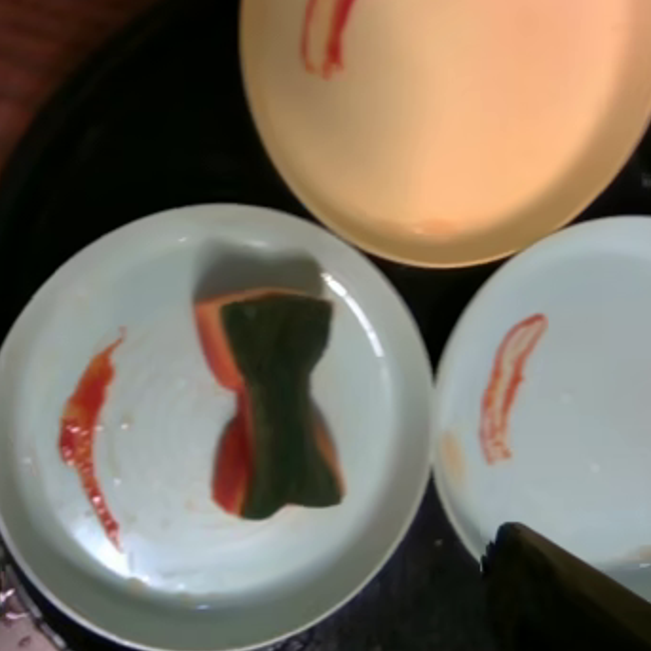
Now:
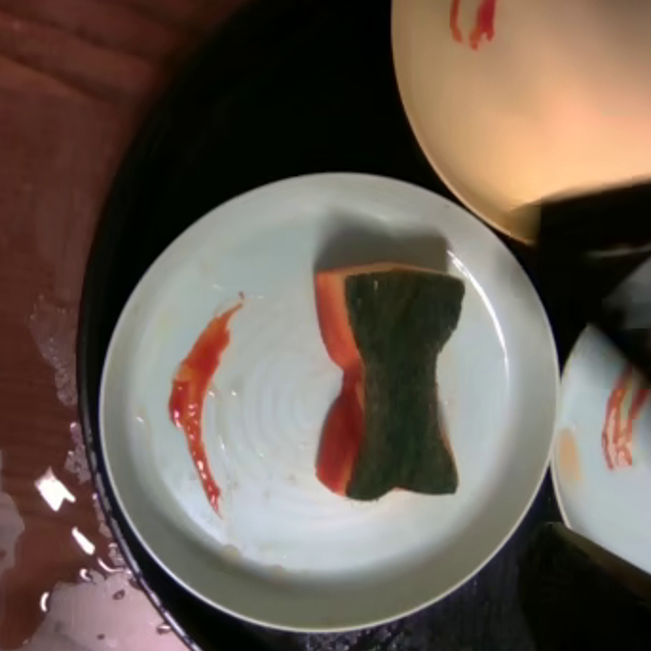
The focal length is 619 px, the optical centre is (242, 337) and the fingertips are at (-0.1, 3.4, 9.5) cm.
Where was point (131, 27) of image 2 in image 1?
out of view
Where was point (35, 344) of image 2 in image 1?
out of view
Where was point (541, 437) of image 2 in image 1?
[420, 442]
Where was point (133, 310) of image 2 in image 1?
[11, 353]
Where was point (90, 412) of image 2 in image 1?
out of view
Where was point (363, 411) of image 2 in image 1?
[251, 433]
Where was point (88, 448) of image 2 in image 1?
out of view
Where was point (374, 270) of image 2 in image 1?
[250, 297]
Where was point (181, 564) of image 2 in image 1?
[84, 603]
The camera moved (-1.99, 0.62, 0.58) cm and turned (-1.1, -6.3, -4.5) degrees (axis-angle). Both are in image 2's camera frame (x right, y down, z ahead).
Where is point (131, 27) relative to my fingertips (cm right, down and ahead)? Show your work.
Match in image 1: out of view, so can't triangulate
Depth by eye ≈ 23.9 cm
Right of the camera = (x - centre x) × depth / focal length = (131 - 242) × 23.9 / 619 = -4.3 cm
Down from the camera = (y - centre y) × depth / focal length = (27 - 337) × 23.9 / 619 = -12.0 cm
From the fingertips = (right, down, depth) - fingertips = (-4.3, -12.0, 23.9) - (-0.1, 3.4, 9.5) = (-4.2, -15.4, 14.4) cm
Between the fingers? no
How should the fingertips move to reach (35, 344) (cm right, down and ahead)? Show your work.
Match in image 1: out of view, so can't triangulate
Depth by eye ≈ 25.2 cm
Right of the camera = (x - centre x) × depth / focal length = (35 - 242) × 25.2 / 619 = -8.4 cm
Down from the camera = (y - centre y) × depth / focal length = (344 - 337) × 25.2 / 619 = 0.3 cm
From the fingertips = (right, down, depth) - fingertips = (-8.4, 0.3, 25.2) - (-0.1, 3.4, 9.5) = (-8.3, -3.1, 15.7) cm
Between the fingers? no
